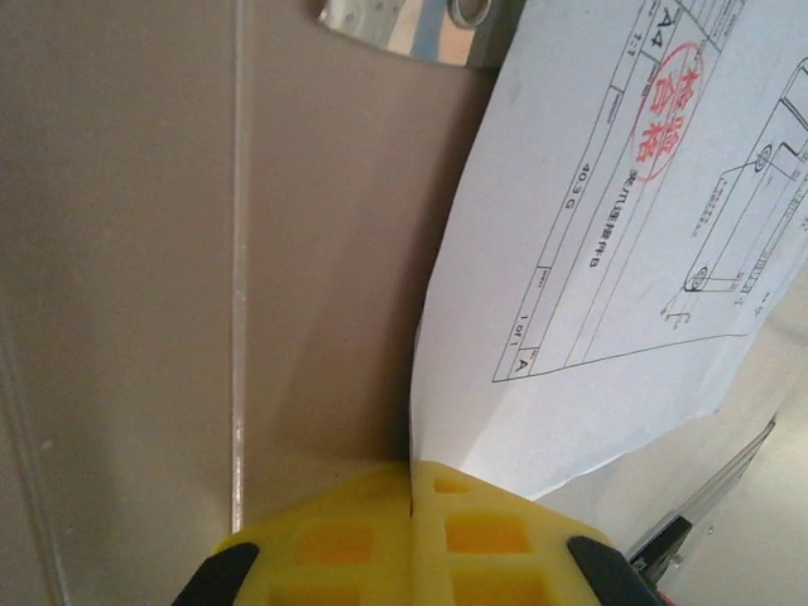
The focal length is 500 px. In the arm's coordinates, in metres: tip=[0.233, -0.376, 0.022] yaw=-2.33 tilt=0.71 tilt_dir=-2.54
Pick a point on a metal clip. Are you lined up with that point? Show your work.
Metal clip: at (404, 23)
Spot straight below the gripper: (404, 478)
Error right in the picture: about 0.001 m
Error up in the picture: about 0.076 m
Picture right, in the arm's axes = (cos(yaw), sin(yaw)) = (cos(-2.33), sin(-2.33)) = (-0.688, -0.725)
Picture up, in the arm's axes = (-sin(yaw), cos(yaw)) = (0.725, -0.688)
Move = error right * picture right + error up * picture up = 0.001 * (-0.688, -0.725) + 0.076 * (0.725, -0.688) = (0.054, -0.053) m
New position = tip + move = (0.233, -0.376) + (0.054, -0.053) = (0.287, -0.429) m
Distance to move = sqrt(0.054^2 + (-0.053)^2) = 0.076 m
Lined up (within 0.02 m)? 0.076 >= 0.02, so no
